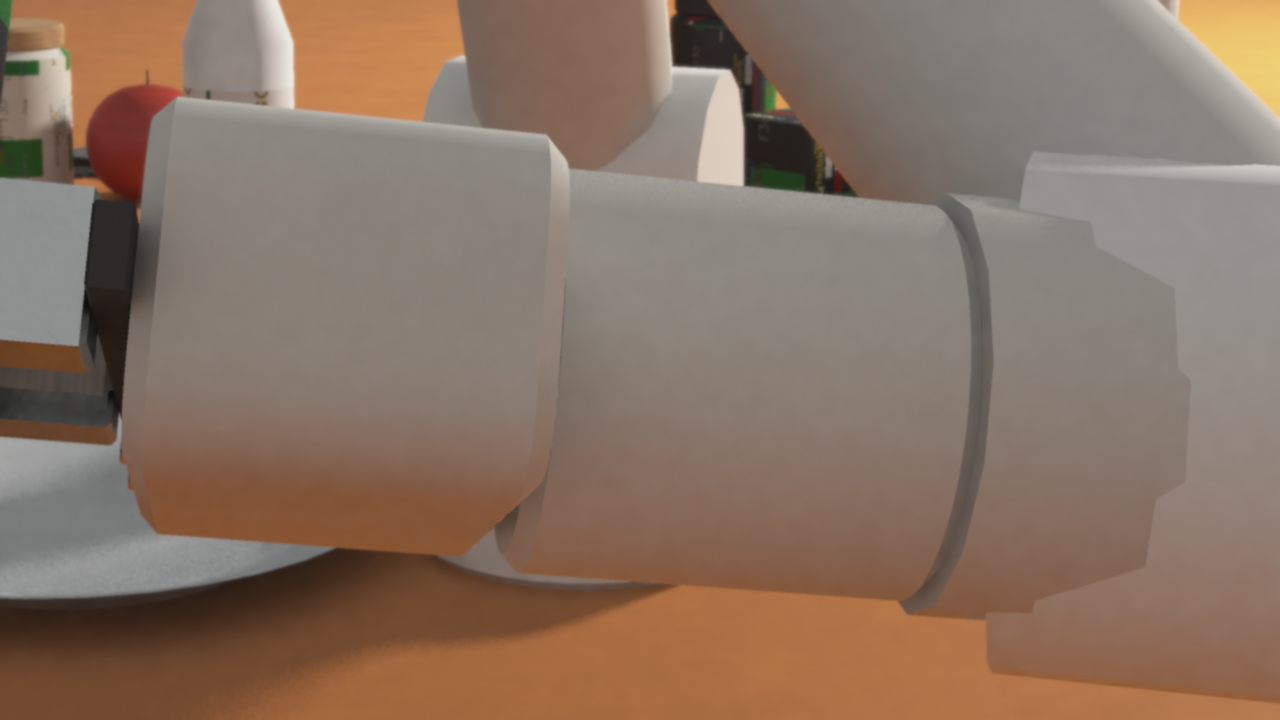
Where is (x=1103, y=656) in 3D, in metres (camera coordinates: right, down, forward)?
(0.079, 0.051, 0.406)

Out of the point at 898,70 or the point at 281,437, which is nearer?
the point at 281,437

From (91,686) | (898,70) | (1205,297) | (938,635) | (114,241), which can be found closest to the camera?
(114,241)

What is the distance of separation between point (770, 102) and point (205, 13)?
20.21 inches

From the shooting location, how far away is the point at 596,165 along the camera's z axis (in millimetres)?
837

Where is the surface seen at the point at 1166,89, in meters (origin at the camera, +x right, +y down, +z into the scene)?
(0.098, -0.050, 0.442)

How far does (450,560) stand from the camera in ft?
2.887

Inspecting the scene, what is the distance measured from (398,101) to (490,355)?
1.740 m

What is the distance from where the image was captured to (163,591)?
82.1cm

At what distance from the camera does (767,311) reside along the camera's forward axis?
0.375m

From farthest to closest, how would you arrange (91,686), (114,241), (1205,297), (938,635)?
(938,635) → (91,686) → (1205,297) → (114,241)

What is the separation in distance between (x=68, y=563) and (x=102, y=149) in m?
0.723

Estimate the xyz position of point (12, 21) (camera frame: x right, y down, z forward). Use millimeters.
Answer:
(-417, -225, 1575)

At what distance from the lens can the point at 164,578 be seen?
0.855 metres

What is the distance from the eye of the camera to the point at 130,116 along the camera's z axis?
5.045 feet

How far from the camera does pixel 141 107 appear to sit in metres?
1.541

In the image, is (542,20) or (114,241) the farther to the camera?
(542,20)

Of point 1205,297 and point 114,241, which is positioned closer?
point 114,241

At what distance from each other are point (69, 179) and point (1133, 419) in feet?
4.250

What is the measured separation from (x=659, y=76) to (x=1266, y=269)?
466mm

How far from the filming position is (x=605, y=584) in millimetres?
862

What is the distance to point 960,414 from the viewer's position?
378 mm

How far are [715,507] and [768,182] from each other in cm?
117.9
